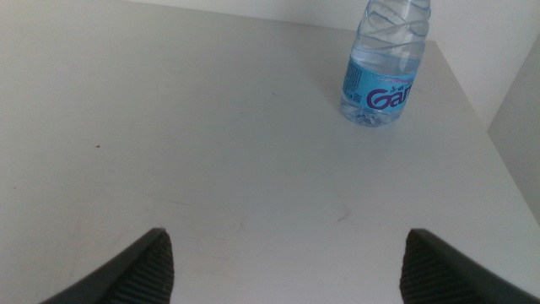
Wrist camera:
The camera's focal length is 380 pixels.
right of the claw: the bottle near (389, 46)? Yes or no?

Yes.

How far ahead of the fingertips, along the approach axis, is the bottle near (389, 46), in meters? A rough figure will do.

It's 0.26 m.

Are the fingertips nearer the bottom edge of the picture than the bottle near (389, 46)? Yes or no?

Yes.

